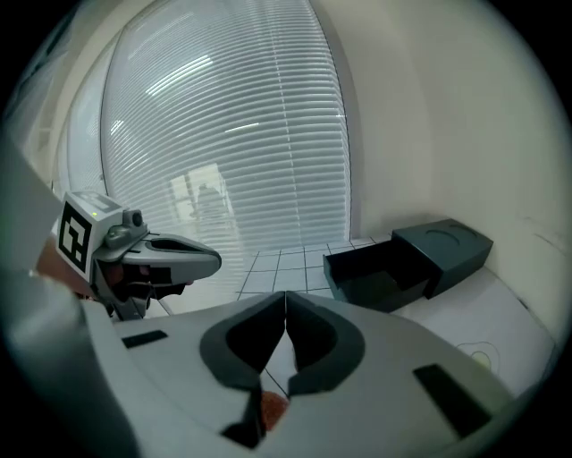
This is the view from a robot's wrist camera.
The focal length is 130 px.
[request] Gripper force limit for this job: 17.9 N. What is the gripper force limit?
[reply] The gripper force limit is 17.9 N.
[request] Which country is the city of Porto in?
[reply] Porto is in Portugal.
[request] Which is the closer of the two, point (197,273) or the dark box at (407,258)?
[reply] point (197,273)
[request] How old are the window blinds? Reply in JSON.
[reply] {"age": null, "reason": "can't tell from the photo"}
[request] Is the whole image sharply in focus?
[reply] No, parts of it look soft and blurry, especially close to the camera.
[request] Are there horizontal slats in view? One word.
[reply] Yes
